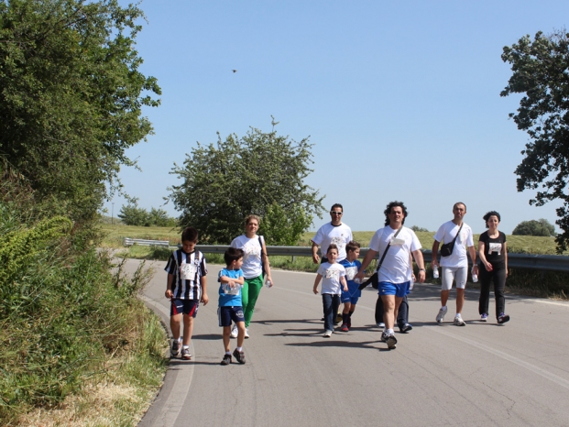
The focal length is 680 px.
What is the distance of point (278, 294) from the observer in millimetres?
15893

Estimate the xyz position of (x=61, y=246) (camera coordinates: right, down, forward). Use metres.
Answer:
(-2.95, 0.44, 9.07)

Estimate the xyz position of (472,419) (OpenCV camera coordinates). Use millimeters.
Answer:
(1593, 1745, 5765)

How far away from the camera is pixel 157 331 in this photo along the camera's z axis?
9.36 m

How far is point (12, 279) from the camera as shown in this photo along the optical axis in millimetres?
5942

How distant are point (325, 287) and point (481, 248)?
2881 mm

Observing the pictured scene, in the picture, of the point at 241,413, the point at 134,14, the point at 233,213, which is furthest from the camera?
the point at 233,213

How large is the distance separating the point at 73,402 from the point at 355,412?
2.45 meters

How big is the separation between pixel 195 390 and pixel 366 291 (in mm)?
9902

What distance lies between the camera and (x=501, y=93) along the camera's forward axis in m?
22.1

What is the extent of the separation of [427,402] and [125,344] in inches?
156

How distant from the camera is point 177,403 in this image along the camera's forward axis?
6475 mm

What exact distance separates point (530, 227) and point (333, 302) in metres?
60.9

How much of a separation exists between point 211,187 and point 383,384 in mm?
35860

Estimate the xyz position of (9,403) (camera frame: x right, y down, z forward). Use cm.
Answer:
(-216, 149, 538)

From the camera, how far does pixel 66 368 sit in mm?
6149

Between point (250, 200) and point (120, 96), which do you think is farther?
point (250, 200)

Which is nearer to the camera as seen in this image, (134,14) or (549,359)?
(549,359)

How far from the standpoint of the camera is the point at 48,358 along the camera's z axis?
6072mm

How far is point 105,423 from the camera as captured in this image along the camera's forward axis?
5.53m

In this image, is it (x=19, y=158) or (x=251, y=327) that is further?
(x=19, y=158)

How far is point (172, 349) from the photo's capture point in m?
8.51

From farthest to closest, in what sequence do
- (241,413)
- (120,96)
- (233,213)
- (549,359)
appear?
(233,213), (120,96), (549,359), (241,413)
